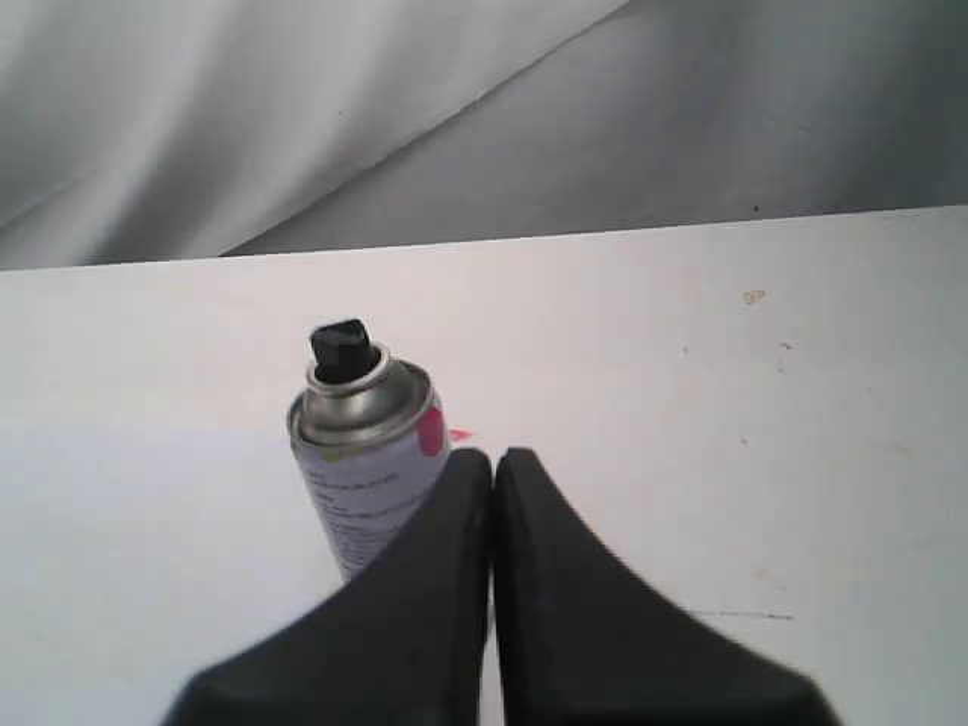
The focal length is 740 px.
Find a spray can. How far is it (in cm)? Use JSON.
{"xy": [366, 456], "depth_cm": 26.9}
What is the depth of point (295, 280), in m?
0.713
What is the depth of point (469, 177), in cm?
99.0
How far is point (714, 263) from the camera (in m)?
0.600
